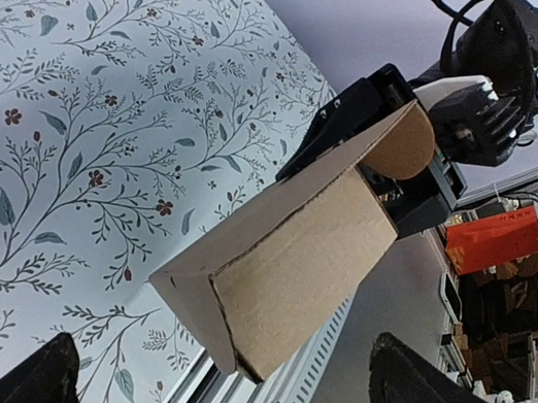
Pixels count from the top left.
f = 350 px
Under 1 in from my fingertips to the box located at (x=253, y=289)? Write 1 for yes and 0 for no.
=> 0
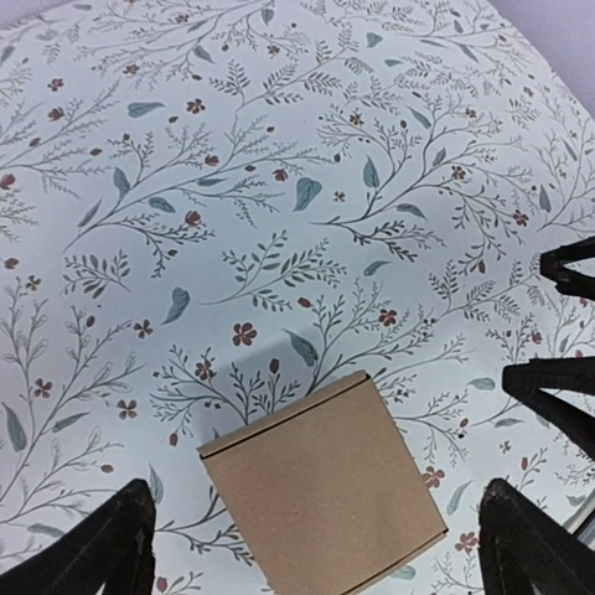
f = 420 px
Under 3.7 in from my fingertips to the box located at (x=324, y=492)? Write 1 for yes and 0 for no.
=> 0
